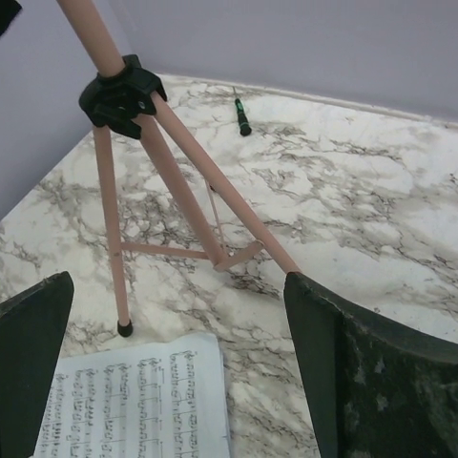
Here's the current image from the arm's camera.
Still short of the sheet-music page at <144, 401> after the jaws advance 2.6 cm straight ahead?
Yep
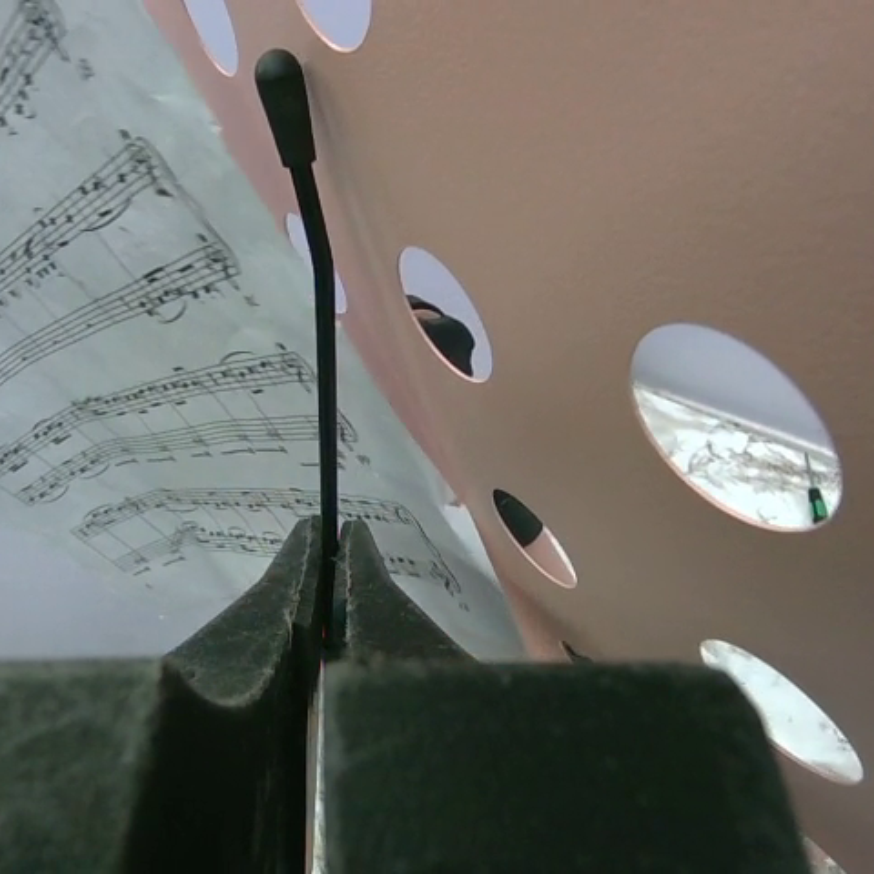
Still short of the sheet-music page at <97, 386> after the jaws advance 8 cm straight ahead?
Nope
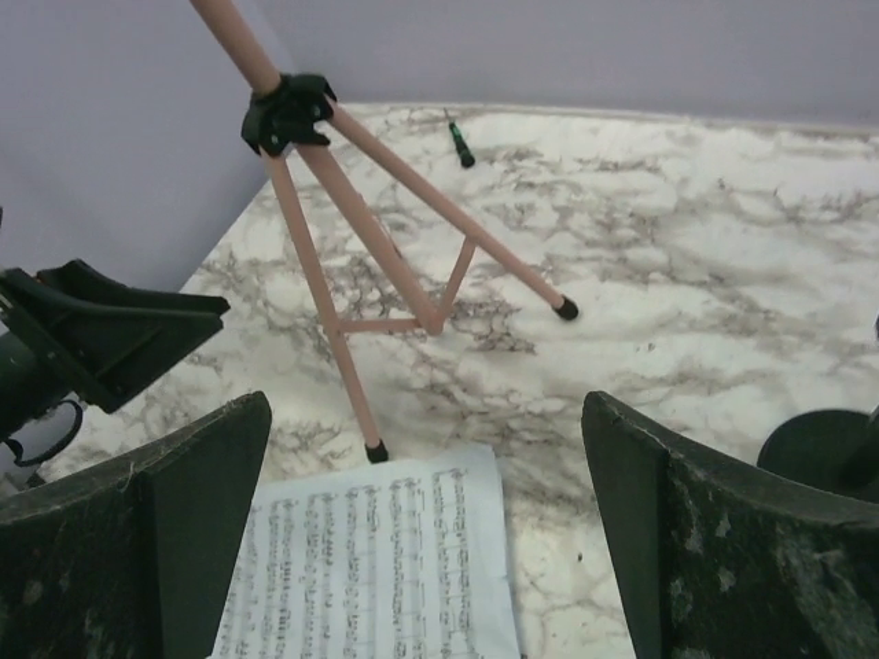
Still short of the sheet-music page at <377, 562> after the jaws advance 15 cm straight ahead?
Nope
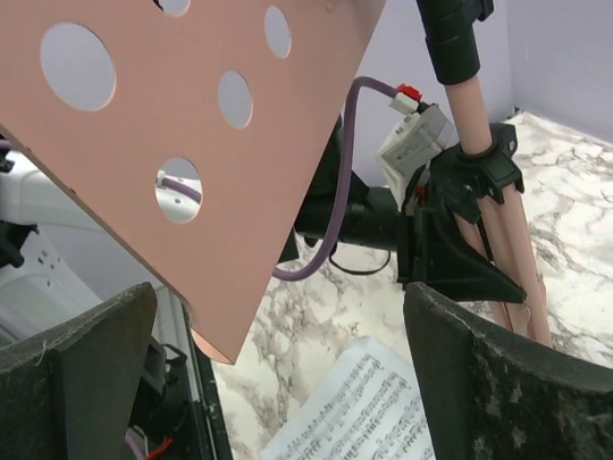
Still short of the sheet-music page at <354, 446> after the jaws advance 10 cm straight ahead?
Nope
